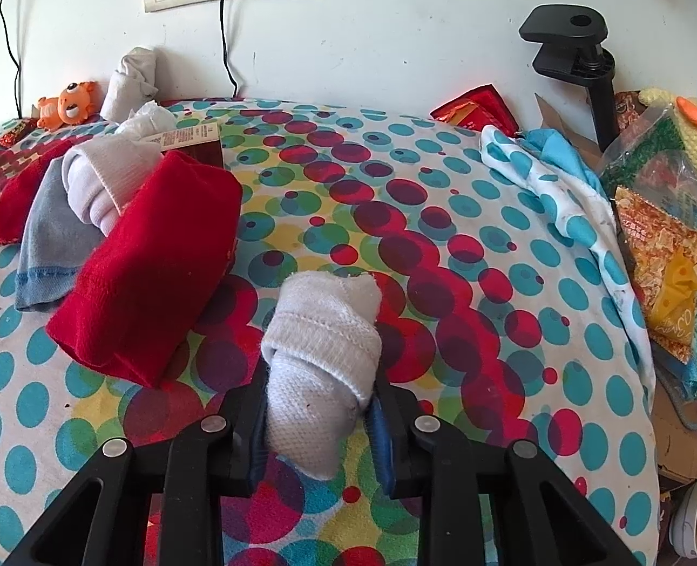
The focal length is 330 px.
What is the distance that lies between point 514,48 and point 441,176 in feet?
0.57

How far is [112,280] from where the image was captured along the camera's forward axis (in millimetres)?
88

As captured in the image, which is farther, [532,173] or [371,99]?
[371,99]

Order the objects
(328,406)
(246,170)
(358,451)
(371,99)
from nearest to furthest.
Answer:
(328,406), (358,451), (246,170), (371,99)

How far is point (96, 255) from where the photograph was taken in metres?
0.10

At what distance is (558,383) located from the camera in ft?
0.44

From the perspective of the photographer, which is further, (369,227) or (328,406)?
(369,227)

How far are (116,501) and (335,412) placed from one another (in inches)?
2.41

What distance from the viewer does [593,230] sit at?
0.573 ft

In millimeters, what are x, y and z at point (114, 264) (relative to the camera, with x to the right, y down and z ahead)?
(-77, -6, 90)

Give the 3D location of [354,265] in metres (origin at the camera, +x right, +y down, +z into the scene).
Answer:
(0.003, -0.009, 0.170)

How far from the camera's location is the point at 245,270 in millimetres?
161

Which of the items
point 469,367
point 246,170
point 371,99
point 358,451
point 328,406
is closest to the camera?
point 328,406

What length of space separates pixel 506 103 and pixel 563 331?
0.821ft

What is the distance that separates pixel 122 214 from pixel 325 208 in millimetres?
118

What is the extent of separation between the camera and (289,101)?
1.003 ft

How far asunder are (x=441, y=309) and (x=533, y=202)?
148 mm

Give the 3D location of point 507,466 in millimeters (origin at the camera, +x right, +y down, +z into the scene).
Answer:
(40, 45, 66)

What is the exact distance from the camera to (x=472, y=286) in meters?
0.17

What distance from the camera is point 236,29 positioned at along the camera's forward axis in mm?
240

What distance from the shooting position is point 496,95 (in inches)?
10.48

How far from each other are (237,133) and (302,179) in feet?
0.31

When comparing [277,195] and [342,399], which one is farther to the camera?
[277,195]
